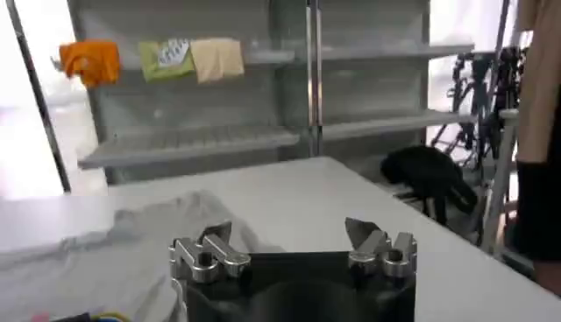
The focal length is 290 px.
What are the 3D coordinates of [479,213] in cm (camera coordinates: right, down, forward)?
(103.7, 25.2, 152.8)

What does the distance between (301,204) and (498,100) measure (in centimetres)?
185.1

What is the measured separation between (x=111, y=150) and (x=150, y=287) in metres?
1.10

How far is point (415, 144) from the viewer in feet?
6.36

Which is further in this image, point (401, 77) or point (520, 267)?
point (401, 77)

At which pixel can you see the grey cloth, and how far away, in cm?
[105,253], 40.7 cm

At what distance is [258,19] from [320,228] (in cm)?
139.1

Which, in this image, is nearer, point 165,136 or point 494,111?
point 165,136

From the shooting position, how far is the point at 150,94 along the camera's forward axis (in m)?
1.46

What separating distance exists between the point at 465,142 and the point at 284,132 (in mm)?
1315

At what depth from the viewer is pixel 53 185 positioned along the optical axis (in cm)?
166.1

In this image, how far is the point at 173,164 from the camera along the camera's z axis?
1.55 meters

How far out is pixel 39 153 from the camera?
1.60 meters

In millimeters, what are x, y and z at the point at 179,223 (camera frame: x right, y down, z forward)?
(-173, 94, 480)

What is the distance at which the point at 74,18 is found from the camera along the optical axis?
4.315 ft

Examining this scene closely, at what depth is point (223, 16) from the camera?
1470 millimetres

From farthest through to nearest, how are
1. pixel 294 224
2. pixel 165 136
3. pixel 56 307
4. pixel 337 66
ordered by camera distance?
1. pixel 337 66
2. pixel 165 136
3. pixel 294 224
4. pixel 56 307

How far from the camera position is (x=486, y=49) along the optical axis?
88.09 inches
